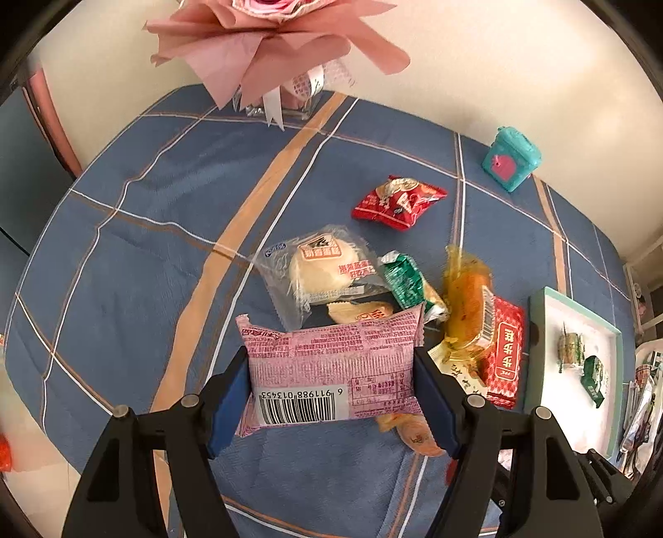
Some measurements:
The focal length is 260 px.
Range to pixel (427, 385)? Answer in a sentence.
In camera coordinates, pixel (427, 385) has a depth of 0.086 metres.

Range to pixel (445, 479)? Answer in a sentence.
In camera coordinates, pixel (445, 479) has a depth of 0.163 metres.

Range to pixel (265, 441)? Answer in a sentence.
In camera coordinates, pixel (265, 441) has a depth of 0.169 metres.

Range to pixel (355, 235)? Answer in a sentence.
In camera coordinates, pixel (355, 235) has a depth of 0.221 metres.

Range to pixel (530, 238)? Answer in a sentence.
In camera coordinates, pixel (530, 238) has a depth of 0.287 metres.

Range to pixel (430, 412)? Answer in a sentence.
In camera coordinates, pixel (430, 412) has a depth of 0.081 metres.

